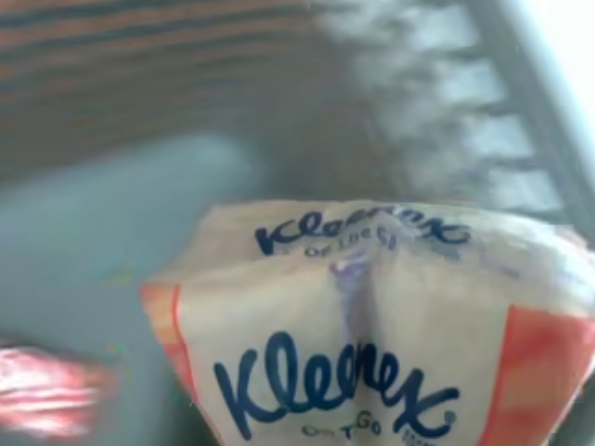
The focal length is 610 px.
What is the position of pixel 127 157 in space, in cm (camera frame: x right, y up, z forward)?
(-11.8, 4.6, 45.0)

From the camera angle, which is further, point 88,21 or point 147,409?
point 147,409

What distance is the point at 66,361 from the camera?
385 millimetres

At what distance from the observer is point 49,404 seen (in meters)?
0.36

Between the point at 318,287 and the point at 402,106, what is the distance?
360 millimetres

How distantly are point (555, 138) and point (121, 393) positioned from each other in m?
0.32

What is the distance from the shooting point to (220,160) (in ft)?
1.61

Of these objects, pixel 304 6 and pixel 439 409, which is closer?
pixel 439 409

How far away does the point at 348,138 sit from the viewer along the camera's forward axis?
1.449ft

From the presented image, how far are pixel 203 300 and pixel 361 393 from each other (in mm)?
19

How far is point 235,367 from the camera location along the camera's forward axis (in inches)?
2.45

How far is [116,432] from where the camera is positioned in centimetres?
39.2

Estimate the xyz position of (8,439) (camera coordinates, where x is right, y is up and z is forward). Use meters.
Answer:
(-0.166, -0.126, 0.363)

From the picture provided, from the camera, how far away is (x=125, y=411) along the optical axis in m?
0.40

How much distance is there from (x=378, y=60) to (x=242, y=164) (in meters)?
0.15

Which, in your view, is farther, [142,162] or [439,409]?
[142,162]

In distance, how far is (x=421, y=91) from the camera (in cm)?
39.0
